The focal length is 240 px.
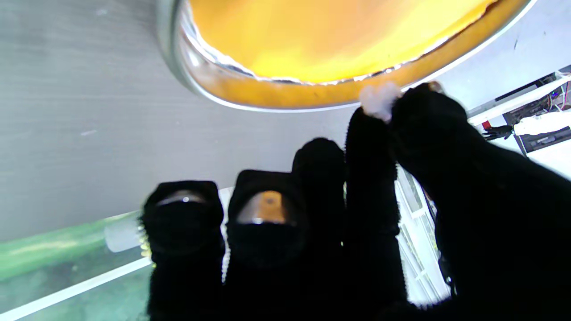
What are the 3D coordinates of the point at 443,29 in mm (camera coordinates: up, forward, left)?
(87, 162, -102)

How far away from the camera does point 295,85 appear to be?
15.9cm

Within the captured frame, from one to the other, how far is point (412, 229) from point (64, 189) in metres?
1.085

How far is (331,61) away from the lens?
0.494ft

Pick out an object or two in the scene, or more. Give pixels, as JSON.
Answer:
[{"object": "cotton ball", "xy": [379, 100]}]

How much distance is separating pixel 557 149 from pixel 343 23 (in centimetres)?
406.9

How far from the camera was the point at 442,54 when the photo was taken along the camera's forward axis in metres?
0.182

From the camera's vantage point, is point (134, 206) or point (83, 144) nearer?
point (83, 144)

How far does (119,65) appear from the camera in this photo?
9.5cm

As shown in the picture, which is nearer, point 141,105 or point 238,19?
point 238,19

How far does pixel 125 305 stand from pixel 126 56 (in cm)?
39.0

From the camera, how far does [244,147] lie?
0.268 m

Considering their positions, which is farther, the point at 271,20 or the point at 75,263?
the point at 75,263

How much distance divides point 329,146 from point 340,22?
2.62 inches

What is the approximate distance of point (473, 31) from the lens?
164mm

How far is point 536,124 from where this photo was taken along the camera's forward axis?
1.816m

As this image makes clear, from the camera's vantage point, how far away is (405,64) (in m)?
0.194

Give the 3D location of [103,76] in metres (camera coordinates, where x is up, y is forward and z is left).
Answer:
(0.033, 0.097, 0.075)
